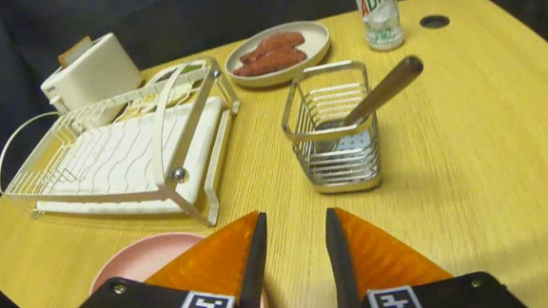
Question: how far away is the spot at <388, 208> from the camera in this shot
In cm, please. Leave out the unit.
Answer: 26.4

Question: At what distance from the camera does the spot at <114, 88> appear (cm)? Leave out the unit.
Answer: 63.1

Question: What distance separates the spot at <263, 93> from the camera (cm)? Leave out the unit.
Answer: 50.4

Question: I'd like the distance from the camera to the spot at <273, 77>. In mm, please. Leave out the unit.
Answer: 480

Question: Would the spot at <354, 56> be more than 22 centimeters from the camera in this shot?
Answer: yep

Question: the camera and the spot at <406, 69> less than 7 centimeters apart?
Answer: nope

